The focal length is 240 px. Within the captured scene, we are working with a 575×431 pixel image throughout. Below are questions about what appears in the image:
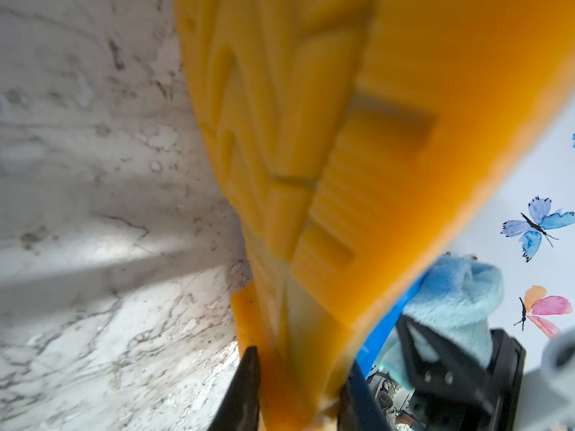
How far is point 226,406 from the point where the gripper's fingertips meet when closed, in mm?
31

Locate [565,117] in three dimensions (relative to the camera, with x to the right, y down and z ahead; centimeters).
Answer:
(60.7, -20.2, 52.0)

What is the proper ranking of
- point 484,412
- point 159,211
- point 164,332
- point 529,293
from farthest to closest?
point 529,293 > point 484,412 > point 164,332 > point 159,211

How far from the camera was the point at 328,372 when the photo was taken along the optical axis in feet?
0.211

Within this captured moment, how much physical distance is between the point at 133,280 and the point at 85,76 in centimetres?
6.4

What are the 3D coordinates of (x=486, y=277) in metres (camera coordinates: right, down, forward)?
(0.162, 0.048, 0.194)

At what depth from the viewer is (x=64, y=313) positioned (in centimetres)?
8.0

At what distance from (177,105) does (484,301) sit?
9.44 inches

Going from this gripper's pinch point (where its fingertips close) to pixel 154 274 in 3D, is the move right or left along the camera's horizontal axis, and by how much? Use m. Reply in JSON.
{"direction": "left", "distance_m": 0.055}

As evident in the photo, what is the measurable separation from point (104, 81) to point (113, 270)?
2.24 inches

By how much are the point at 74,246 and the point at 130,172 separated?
2.7 centimetres

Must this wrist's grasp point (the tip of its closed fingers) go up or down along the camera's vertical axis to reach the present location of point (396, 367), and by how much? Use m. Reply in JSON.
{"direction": "down", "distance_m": 0.082}

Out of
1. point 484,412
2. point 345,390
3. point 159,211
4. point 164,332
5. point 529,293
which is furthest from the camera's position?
point 529,293

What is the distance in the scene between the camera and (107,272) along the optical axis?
85 mm

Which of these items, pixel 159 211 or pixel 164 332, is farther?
pixel 164 332

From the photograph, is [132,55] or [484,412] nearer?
[132,55]

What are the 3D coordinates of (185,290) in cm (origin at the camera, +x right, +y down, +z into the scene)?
(-4.6, 3.2, 11.0)

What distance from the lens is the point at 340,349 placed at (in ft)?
0.197

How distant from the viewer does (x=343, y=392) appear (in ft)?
0.228

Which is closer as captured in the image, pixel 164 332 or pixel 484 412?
pixel 164 332

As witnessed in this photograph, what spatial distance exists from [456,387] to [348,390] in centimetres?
19.0

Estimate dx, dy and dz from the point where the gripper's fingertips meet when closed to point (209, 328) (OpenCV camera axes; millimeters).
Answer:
(-44, 6, 37)

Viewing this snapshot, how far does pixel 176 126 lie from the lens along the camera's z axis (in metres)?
0.082

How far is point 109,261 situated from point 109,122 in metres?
0.043

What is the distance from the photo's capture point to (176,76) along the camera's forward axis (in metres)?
0.077

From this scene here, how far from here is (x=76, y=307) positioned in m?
0.082

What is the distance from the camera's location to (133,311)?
0.097m
